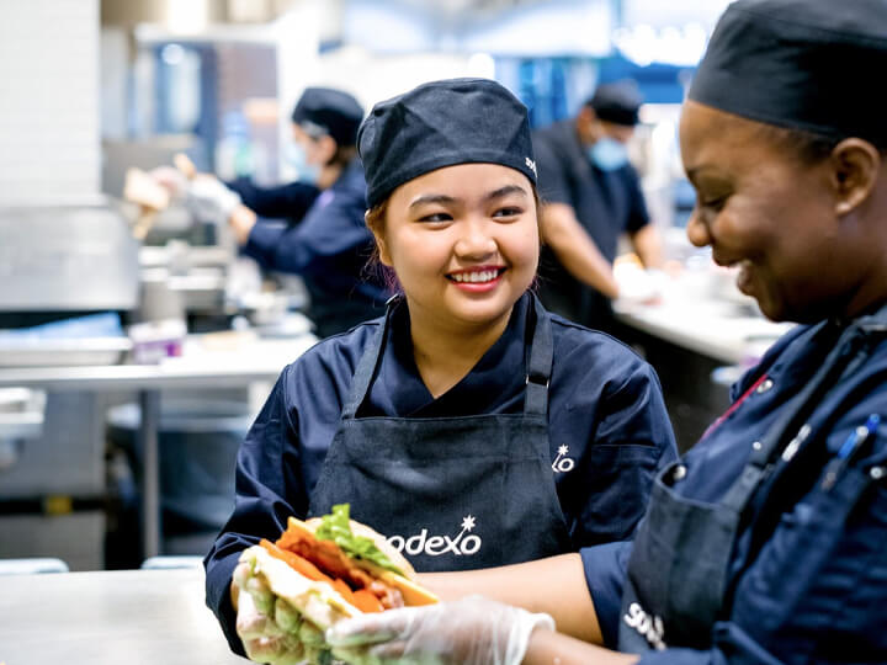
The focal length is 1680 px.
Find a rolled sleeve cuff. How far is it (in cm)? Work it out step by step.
Pixel: (606, 584)
Endpoints: (606, 543), (609, 647)
Span in pixels = √((609 - 606)² + (647 - 543)²) = 104 px
Physical span ≈ 11.5 cm
Depth = focal length · physical span / span in pixels = 1680 · 11.5 / 104 = 185.8 cm
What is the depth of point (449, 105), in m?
2.014
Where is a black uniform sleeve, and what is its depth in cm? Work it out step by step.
Pixel: (255, 501)
Endpoints: (230, 647), (287, 368)
Span in pixels = √((287 - 230)² + (647 - 368)²) = 285 px
Physical span ≈ 34.2 cm
Depth = focal length · physical span / span in pixels = 1680 · 34.2 / 285 = 201.6 cm
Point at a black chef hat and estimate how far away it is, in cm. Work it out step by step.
Pixel: (442, 133)
Endpoints: (357, 149), (526, 116)
Span in pixels = √((526 - 357)² + (149 - 116)²) = 172 px
Physical span ≈ 20.7 cm
Depth = focal length · physical span / span in pixels = 1680 · 20.7 / 172 = 202.2 cm
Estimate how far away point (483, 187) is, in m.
1.997
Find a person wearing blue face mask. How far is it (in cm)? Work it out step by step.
Pixel: (590, 205)
Endpoints: (583, 323), (603, 84)
Span in pixels = √((603 - 583)² + (323 - 84)²) = 240 px
Physical span ≈ 69.3 cm
Depth = focal length · physical span / span in pixels = 1680 · 69.3 / 240 = 485.1 cm
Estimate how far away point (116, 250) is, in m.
4.049
